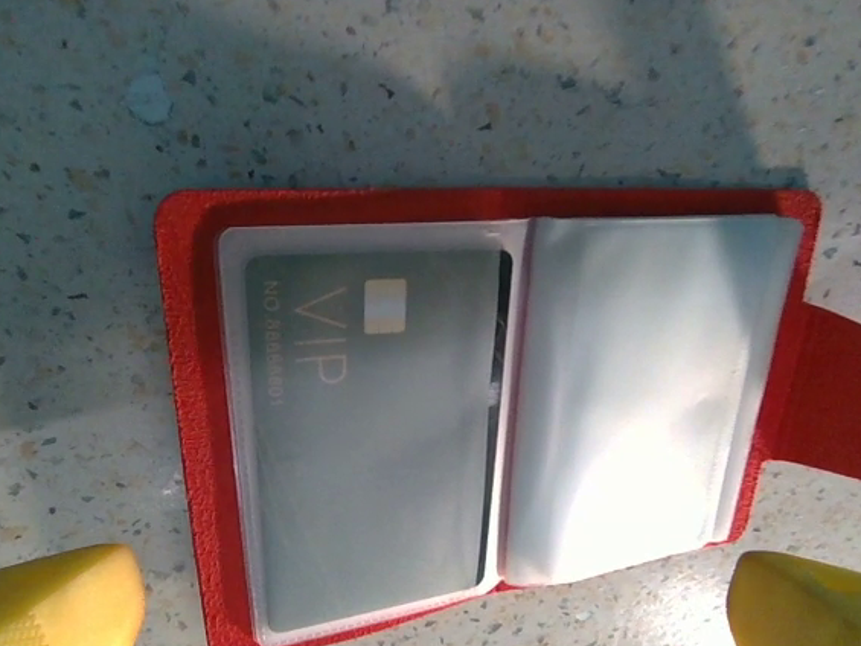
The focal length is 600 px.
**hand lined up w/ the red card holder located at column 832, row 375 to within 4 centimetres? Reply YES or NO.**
NO

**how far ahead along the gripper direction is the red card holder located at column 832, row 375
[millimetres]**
72 millimetres

